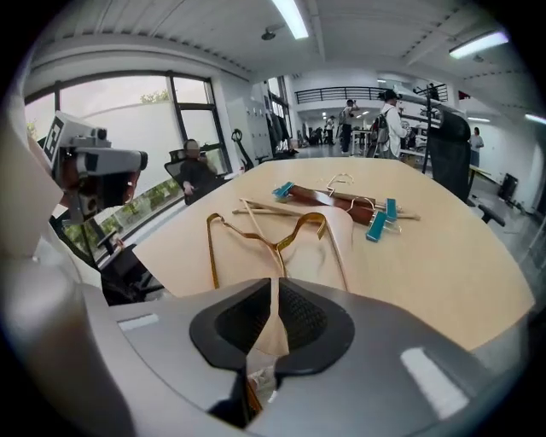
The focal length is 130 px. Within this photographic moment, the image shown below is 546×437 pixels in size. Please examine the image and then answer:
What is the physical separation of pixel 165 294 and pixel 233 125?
2.988m

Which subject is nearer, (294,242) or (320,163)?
(294,242)

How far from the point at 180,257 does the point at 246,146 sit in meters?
2.708

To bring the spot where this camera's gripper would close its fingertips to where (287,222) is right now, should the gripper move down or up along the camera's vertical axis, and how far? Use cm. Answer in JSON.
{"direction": "up", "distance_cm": 3.9}

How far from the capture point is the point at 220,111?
215.1 cm

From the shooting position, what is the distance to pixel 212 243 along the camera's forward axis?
0.777 ft

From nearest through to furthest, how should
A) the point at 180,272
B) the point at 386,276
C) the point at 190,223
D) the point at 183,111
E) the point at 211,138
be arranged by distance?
the point at 386,276 < the point at 180,272 < the point at 190,223 < the point at 183,111 < the point at 211,138

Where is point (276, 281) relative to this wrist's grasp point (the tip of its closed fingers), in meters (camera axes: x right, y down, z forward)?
(0.011, 0.029, 0.044)

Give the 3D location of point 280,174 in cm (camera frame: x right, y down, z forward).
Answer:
(3.0, -19.3, 59.2)

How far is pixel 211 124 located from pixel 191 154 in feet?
4.448

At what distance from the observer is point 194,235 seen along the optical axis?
27.2 centimetres

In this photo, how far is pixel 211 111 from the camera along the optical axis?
2.103 meters

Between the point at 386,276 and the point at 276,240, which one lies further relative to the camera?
the point at 276,240

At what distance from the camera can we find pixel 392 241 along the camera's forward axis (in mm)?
168

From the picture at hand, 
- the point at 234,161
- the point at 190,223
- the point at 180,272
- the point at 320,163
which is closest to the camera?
the point at 180,272

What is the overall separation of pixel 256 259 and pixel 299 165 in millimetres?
660

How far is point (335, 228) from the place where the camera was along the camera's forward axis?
196 mm

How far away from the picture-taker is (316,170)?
1.873 feet

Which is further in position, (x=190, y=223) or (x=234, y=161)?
(x=234, y=161)

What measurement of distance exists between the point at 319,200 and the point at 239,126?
276.9 cm

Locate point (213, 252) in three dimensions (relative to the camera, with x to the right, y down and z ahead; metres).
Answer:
(-0.109, 0.067, 0.216)

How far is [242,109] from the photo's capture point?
203.0 cm

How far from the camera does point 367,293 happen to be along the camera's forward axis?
0.380ft

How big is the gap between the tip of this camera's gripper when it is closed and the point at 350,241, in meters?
0.137

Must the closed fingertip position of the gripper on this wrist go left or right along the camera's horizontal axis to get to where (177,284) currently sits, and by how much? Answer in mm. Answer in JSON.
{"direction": "left", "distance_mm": 145}

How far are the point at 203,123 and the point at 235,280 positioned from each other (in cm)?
298.1

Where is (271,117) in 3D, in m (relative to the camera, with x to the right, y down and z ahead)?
(-0.061, -2.850, 3.217)
